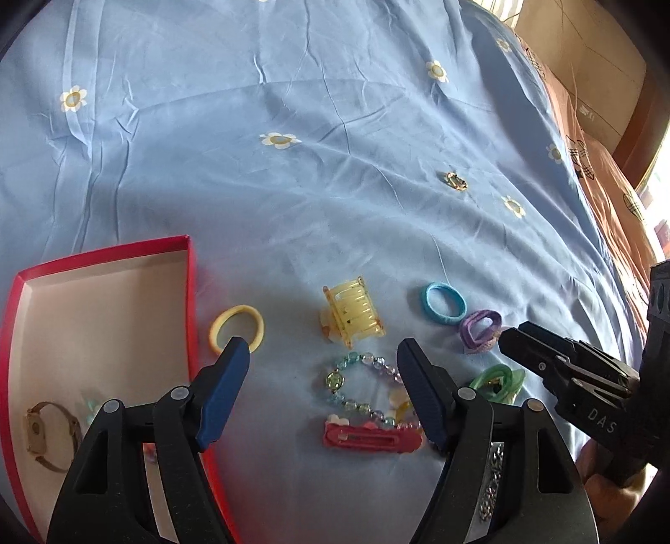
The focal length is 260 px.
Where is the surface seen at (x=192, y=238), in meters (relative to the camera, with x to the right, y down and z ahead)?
(-0.109, -0.031, 0.195)

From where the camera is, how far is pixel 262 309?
173mm

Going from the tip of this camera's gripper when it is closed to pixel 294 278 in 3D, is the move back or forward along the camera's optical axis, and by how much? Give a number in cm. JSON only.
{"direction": "forward", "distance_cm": 5.7}

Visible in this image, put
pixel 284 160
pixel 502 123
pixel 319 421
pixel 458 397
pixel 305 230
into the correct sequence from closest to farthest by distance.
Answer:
pixel 458 397
pixel 319 421
pixel 305 230
pixel 284 160
pixel 502 123

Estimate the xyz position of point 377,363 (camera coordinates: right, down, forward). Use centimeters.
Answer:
(3.5, 5.8, 16.0)

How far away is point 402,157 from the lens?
29.3cm

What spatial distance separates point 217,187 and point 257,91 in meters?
0.19

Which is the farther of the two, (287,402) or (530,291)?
(530,291)

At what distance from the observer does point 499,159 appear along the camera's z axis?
37.9 centimetres

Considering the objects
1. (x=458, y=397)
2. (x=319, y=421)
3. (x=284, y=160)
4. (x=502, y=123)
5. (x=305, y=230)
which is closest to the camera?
(x=458, y=397)

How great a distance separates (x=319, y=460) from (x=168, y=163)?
0.31m

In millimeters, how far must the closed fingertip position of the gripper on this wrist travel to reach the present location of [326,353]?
35

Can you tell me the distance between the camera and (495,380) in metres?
0.15

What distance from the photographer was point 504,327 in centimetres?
17.2

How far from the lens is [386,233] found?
0.21 metres

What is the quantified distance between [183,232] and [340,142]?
0.21 m

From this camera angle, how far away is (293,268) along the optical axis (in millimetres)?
192

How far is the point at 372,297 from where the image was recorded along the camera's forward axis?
0.19 metres

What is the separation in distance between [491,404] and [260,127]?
0.35 m

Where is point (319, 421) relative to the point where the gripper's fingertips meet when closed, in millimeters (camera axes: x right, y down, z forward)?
(-2, 52, 6)

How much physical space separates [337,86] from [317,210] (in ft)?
0.81

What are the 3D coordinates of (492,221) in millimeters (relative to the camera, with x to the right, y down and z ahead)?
(184, -58, 234)

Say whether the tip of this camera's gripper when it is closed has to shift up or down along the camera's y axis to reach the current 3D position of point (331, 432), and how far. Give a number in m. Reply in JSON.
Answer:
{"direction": "down", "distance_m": 0.054}

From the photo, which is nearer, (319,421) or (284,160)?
(319,421)

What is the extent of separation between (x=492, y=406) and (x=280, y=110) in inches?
14.33

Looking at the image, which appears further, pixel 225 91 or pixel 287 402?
pixel 225 91

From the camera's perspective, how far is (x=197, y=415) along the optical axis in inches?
2.49
